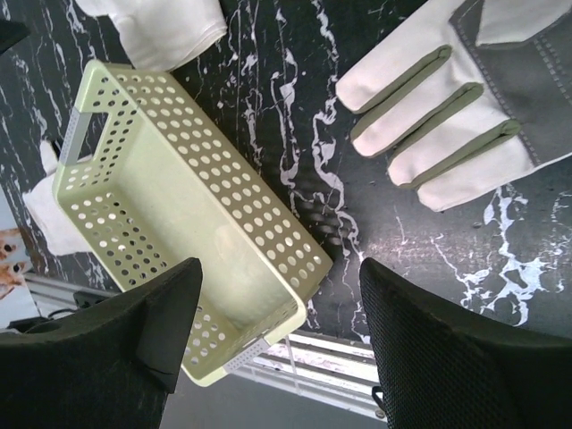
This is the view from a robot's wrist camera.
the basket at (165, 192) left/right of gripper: left
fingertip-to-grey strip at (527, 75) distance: 7.9 in
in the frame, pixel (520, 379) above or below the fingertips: below
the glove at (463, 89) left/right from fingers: right: 4.8 in
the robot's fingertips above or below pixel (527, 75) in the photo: below
